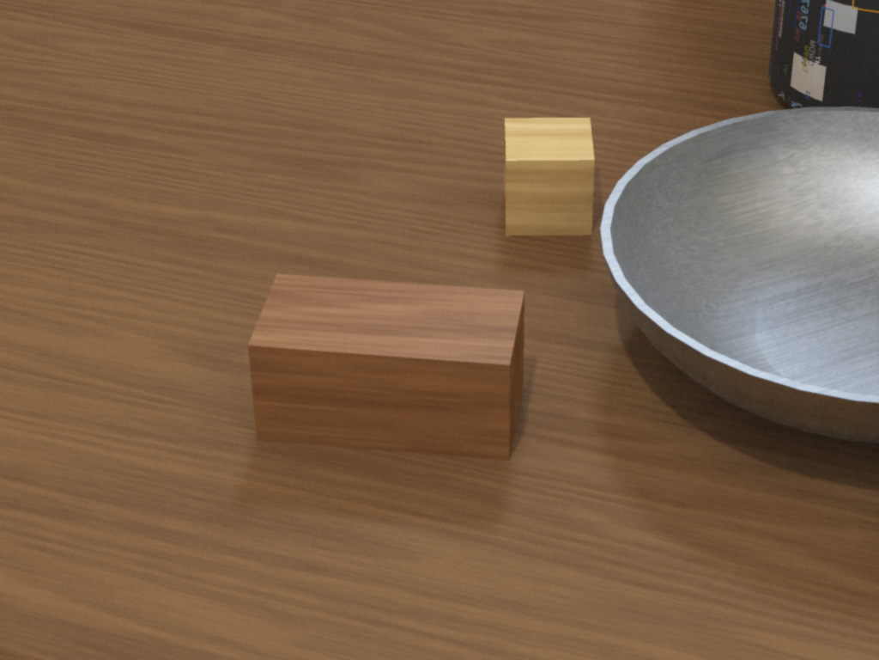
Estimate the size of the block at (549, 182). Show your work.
True size ≈ 4.2 cm
Endpoints: (549, 118), (549, 235)
Size in pixels = 235 - 118 = 117 px
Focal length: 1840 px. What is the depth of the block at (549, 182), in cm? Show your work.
Distance from the camera = focal length * true size / size in pixels = 1840 * 4.2 / 117 = 66.1 cm
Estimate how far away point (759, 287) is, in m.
0.61
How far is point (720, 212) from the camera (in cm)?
62.7
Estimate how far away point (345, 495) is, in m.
0.54
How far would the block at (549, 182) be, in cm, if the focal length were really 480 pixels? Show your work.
Distance from the camera = focal length * true size / size in pixels = 480 * 4.2 / 117 = 17.2 cm
